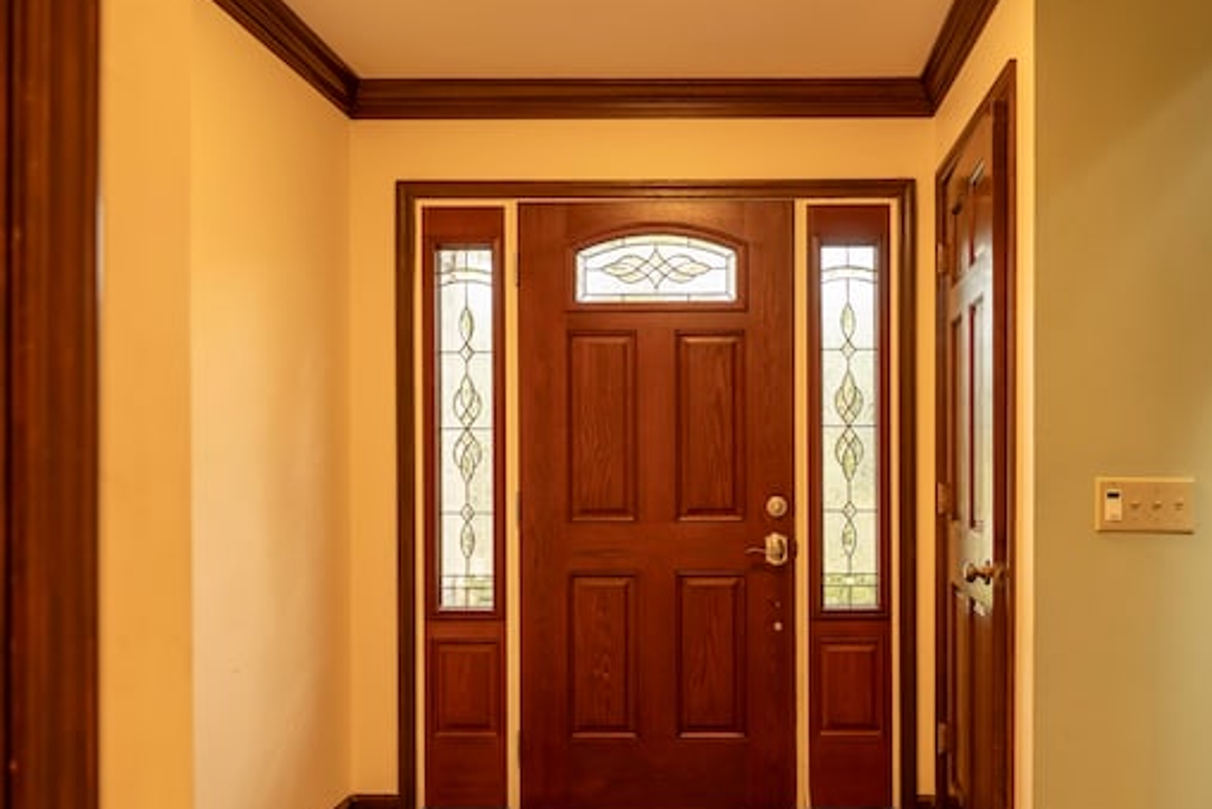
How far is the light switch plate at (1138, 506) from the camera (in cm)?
237.9
